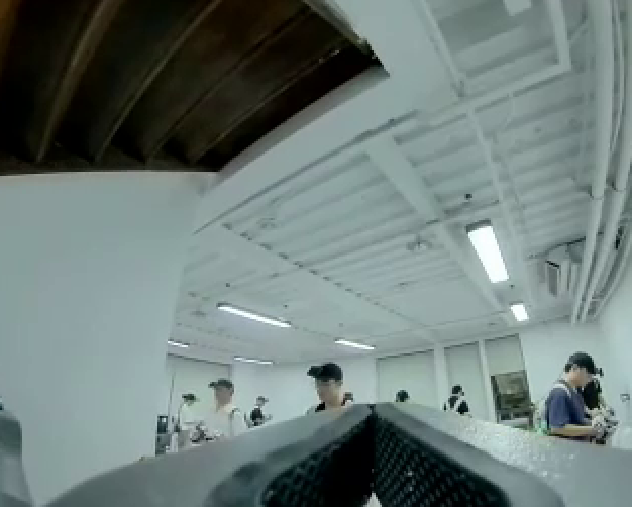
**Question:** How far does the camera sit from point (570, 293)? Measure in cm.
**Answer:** 346.2 cm.

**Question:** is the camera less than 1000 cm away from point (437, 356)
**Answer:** Yes.

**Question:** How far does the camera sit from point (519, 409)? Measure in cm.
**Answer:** 369.2 cm.

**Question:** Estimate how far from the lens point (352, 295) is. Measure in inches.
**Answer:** 156.0 in.

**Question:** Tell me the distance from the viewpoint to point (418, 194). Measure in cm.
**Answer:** 199.0 cm.

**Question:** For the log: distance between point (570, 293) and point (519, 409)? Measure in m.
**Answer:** 1.932 m.

